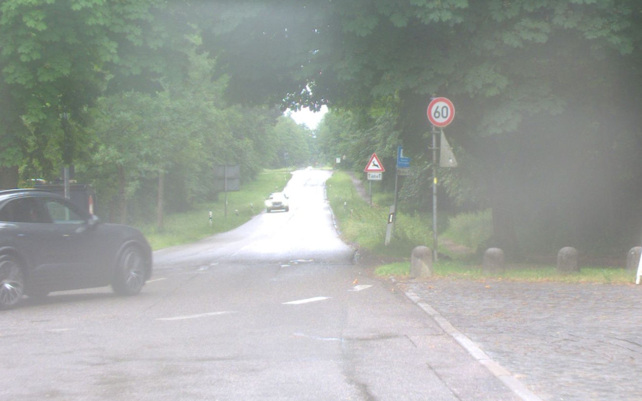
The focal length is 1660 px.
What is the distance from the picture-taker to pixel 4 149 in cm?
3621

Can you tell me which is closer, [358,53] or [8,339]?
[8,339]

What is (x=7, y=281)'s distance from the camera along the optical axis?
2211 centimetres

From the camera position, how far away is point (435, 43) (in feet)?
117

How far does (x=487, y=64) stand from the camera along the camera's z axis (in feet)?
116

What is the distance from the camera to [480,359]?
1459cm

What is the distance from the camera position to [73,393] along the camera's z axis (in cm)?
1240

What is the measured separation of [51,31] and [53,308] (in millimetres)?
16073

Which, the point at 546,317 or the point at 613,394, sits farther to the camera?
the point at 546,317

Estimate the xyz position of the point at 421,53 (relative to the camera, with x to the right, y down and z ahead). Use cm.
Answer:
(214, -311, 3533)

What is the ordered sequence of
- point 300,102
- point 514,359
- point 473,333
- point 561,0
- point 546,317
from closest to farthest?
point 514,359, point 473,333, point 546,317, point 561,0, point 300,102

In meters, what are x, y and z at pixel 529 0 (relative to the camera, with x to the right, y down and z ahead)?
(4.37, -4.16, 34.75)

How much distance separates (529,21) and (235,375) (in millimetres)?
22711

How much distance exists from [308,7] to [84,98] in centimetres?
833

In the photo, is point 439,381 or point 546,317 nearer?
point 439,381

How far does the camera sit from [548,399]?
452 inches

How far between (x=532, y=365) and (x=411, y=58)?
21870mm

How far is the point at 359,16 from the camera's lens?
3642cm

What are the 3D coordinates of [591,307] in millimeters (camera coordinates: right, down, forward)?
(3347, 1318, 20490)

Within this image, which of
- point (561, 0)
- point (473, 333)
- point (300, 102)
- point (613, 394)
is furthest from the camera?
point (300, 102)

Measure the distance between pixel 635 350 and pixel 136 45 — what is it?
2445 cm

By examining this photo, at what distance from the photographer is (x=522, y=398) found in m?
11.7

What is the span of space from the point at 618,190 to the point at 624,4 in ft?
58.9
